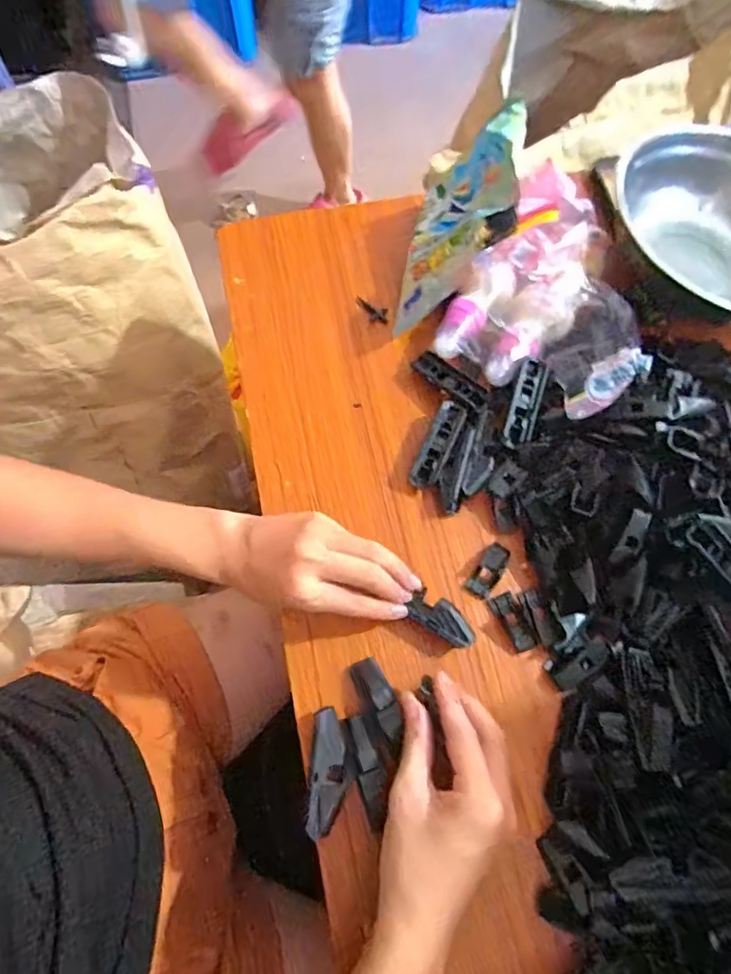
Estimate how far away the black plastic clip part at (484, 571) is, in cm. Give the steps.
Edges: (502, 544), (474, 597)
Real size ≈ 4.3 cm
Size in pixels = √((502 − 474)² + (597 − 544)²) = 60 px
Focal length ≈ 550 px
Depth = focal length × real size / size in pixels = 550 × 4.3 / 60 = 39.4 cm
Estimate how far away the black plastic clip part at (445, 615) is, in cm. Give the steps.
Edges: (411, 599), (475, 641)
Real size ≈ 5.2 cm
Size in pixels = √((475 − 411)² + (641 − 599)²) = 77 px
Depth = focal length × real size / size in pixels = 550 × 5.2 / 77 = 37.1 cm
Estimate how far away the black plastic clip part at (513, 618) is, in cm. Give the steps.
Edges: (498, 595), (532, 650)
Real size ≈ 4.5 cm
Size in pixels = √((532 − 498)² + (650 − 595)²) = 65 px
Depth = focal length × real size / size in pixels = 550 × 4.5 / 65 = 38.1 cm
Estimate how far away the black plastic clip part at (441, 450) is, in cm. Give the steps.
Edges: (457, 403), (417, 489)
Real size ≈ 7.3 cm
Size in pixels = √((457 − 417)² + (489 − 403)²) = 95 px
Depth = focal length × real size / size in pixels = 550 × 7.3 / 95 = 42.3 cm
